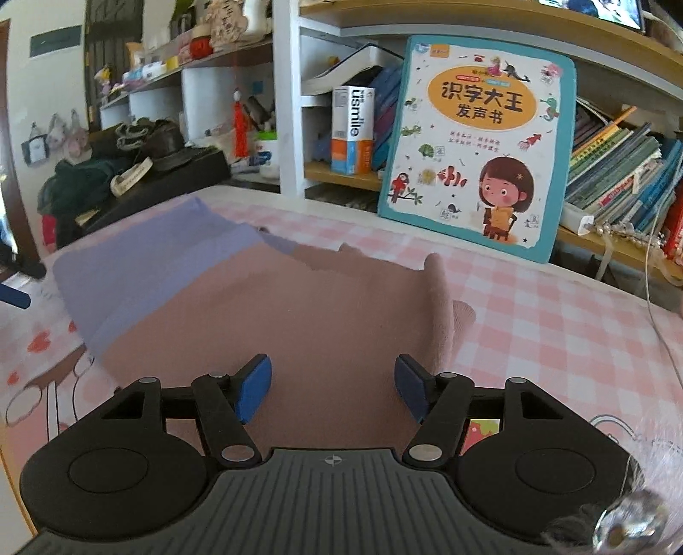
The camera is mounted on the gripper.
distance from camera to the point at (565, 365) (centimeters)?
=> roughly 19.2 centimeters
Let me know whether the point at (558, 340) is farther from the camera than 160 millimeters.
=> yes
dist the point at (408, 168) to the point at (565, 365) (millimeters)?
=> roughly 310 millimeters
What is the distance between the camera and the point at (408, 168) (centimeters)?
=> roughly 40.0 centimeters
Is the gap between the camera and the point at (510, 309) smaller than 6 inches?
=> no
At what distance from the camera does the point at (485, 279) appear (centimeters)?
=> roughly 29.8 centimeters
